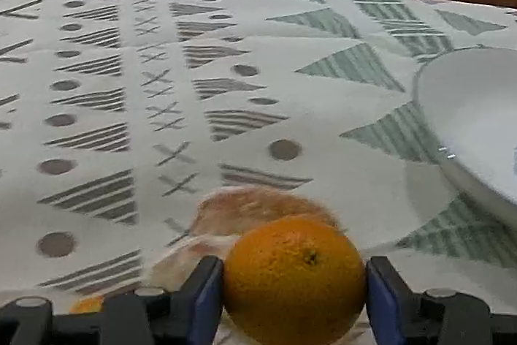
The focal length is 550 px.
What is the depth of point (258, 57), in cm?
39.9
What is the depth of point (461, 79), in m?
0.365
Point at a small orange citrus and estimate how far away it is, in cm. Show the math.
Pixel: (296, 286)
Edges: (224, 283), (365, 283)
Apparent span = 365 - 224 = 141 px
Real span ≈ 3.5 cm
Distance from the camera = focal length * real span / apparent span = 550 * 3.5 / 141 = 13.7 cm
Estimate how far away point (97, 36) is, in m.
0.405
